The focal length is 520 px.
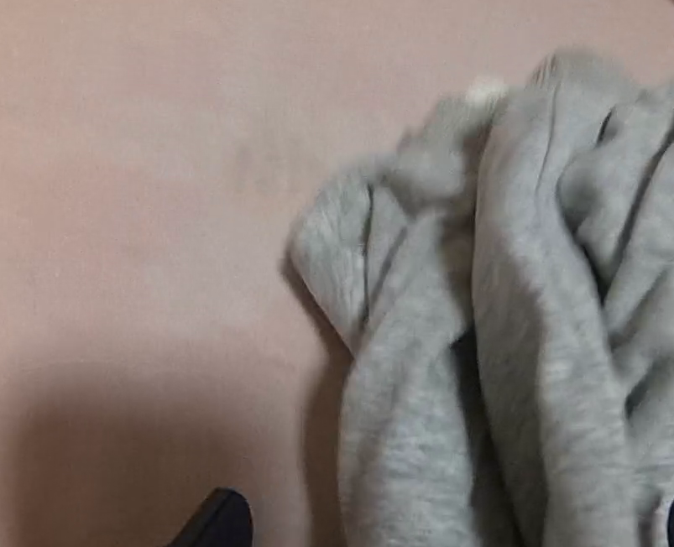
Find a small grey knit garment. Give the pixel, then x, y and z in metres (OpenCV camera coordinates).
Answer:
[548,407], at (0.040, 0.025, 0.090)

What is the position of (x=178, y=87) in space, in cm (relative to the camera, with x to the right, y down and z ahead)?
(-6.3, -7.1, 18.2)

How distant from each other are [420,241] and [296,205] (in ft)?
0.172

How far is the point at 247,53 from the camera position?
19.9cm

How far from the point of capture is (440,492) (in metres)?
0.094

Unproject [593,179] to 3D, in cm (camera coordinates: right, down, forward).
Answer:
(6.3, -2.6, 11.7)

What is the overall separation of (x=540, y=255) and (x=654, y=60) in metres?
0.344

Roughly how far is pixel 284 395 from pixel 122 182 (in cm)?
8.7

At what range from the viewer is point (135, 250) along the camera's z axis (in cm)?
14.7

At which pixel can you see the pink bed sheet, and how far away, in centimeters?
[86,180], 15.4 centimeters

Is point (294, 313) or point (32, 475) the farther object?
point (294, 313)

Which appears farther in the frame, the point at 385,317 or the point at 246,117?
the point at 246,117

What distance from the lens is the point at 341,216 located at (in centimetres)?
15.6

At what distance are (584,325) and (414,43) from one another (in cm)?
18.1

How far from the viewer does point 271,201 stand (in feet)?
0.549

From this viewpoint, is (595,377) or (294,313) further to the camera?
(294,313)

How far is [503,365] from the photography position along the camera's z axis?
0.336ft

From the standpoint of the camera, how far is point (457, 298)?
0.117m

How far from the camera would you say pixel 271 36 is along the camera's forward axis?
208mm
